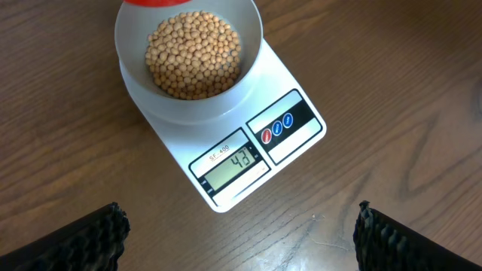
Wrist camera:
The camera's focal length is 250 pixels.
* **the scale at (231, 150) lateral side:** left
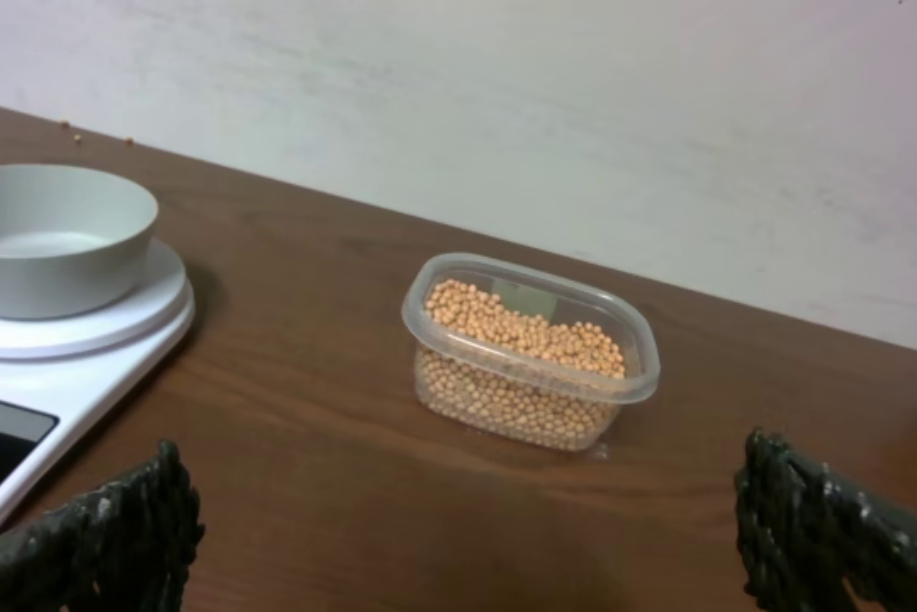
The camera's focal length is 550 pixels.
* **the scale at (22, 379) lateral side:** left
